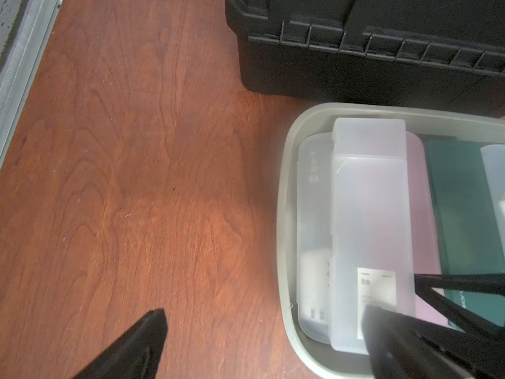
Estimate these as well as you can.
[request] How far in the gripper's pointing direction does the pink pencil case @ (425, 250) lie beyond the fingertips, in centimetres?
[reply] 11.8
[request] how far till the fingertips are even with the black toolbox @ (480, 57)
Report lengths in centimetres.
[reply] 18.2
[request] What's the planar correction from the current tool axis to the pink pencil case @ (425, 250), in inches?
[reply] right by 6.8 and down by 2.6
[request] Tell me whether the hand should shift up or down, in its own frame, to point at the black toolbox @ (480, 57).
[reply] up
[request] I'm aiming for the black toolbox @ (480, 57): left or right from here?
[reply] right
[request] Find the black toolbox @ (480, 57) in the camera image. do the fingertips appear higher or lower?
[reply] lower
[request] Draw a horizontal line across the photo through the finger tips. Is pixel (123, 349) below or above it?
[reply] below
